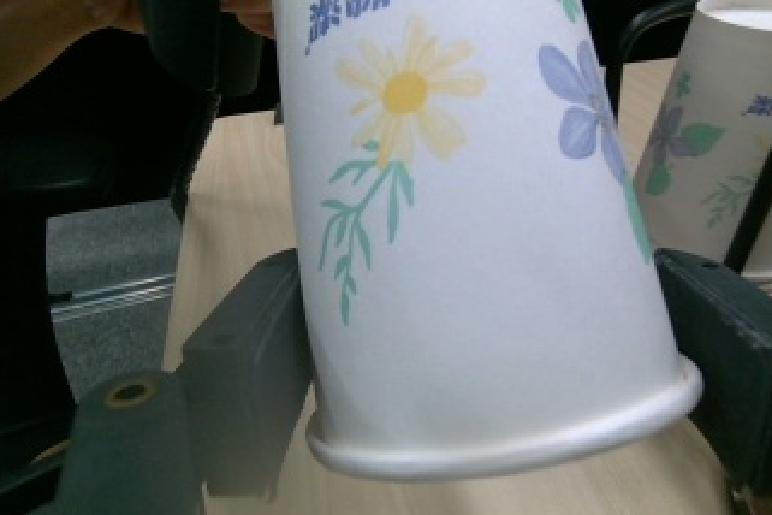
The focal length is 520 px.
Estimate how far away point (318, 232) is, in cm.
6.4
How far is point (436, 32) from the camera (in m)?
0.061
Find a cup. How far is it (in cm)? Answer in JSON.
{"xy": [499, 364], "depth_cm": 5.4}
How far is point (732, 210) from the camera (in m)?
0.172
